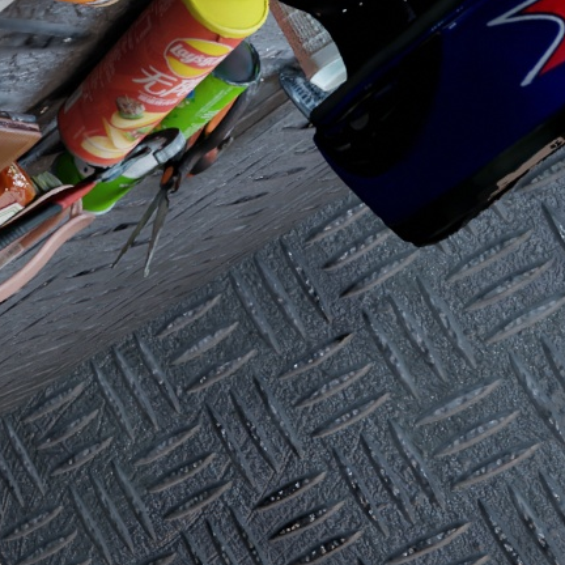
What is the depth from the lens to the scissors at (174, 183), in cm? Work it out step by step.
Edge pixels: (250, 90), (141, 273)
Real size parallel to the image plane ≈ 19.2 cm
Size in pixels = √((250 − 141)² + (273 − 90)²) = 213 px
Focal length ≈ 1200 px
Distance = focal length × real size ÷ size in pixels = 1200 × 19.2 ÷ 213 = 108.2 cm
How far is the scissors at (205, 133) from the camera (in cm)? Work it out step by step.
Edge pixels: (241, 93), (174, 192)
Real size parallel to the image plane ≈ 11.7 cm
Size in pixels = √((241 − 174)² + (192 − 93)²) = 120 px
Distance = focal length × real size ÷ size in pixels = 1200 × 11.7 ÷ 120 = 117.0 cm
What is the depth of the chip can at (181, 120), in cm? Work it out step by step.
Edge pixels: (64, 185), (249, 41)
Real size parallel to the image plane ≈ 20.8 cm
Size in pixels = √((249 − 64)² + (185 − 41)²) = 234 px
Distance = focal length × real size ÷ size in pixels = 1200 × 20.8 ÷ 234 = 106.7 cm
